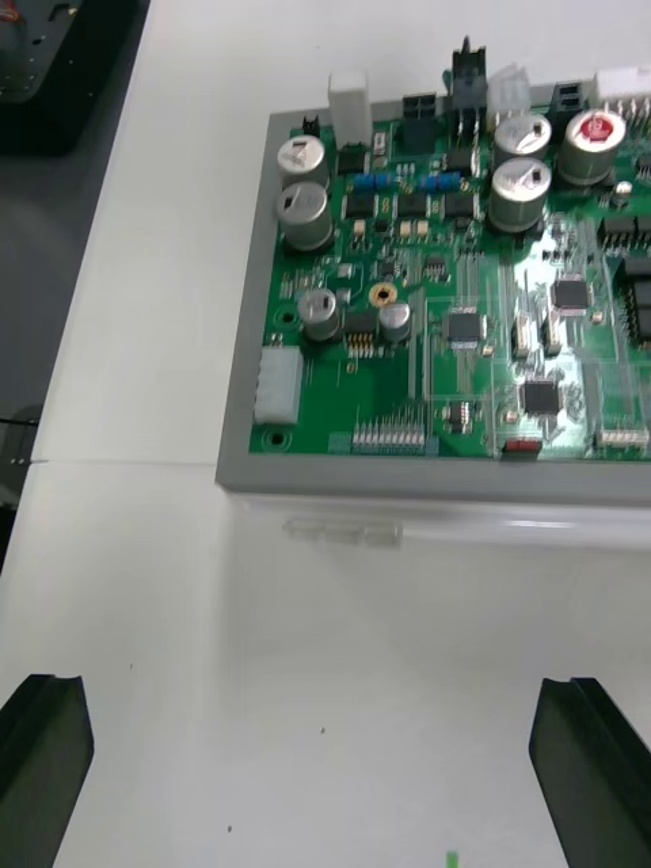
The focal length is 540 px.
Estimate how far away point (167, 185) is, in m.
0.438
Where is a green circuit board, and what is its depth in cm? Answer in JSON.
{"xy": [426, 393], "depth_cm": 16.7}
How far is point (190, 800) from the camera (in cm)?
28.1
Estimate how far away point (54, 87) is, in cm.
149.0
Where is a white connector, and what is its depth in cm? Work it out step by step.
Position in the image: (281, 375)
Opposite edges: (275, 424), (282, 348)
Span in the image = √((282 − 275)² + (424 − 348)²) = 76 px
True span ≈ 2.5 cm
Distance = focal length × true span / span in the image = 540 × 2.5 / 76 = 17.8 cm
